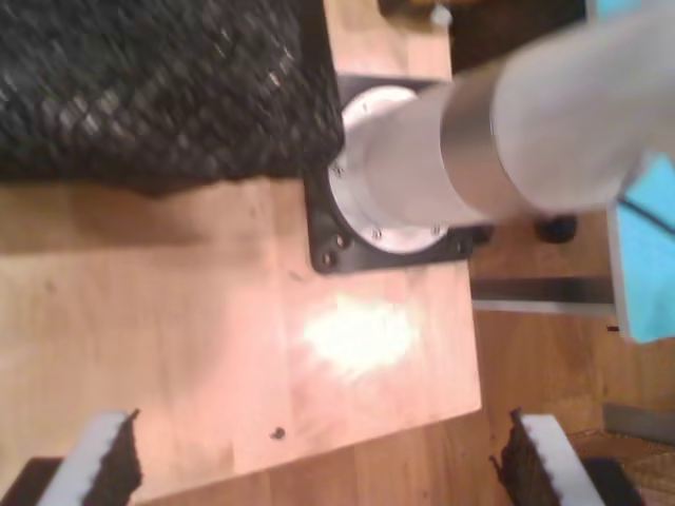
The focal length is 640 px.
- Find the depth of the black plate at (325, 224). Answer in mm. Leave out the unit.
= 444
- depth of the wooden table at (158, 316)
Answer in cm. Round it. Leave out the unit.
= 40
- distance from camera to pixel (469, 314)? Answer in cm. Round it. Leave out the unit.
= 53
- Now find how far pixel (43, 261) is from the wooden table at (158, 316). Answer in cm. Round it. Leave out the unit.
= 7
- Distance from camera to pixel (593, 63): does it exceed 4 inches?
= Yes
